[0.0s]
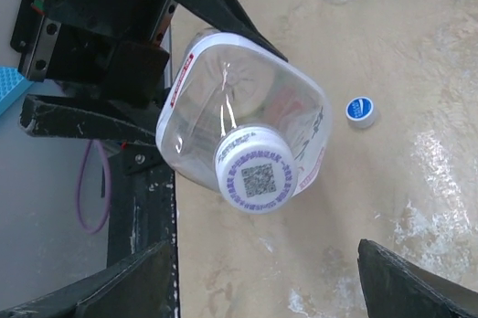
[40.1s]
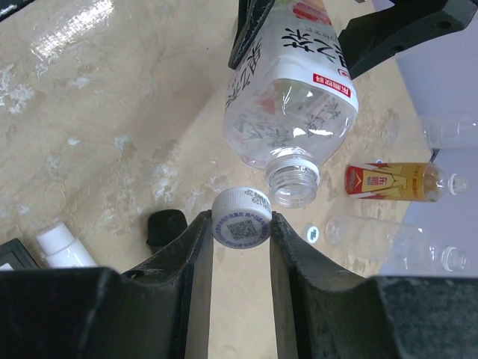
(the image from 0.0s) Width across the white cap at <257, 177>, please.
I'd say 28 millimeters.

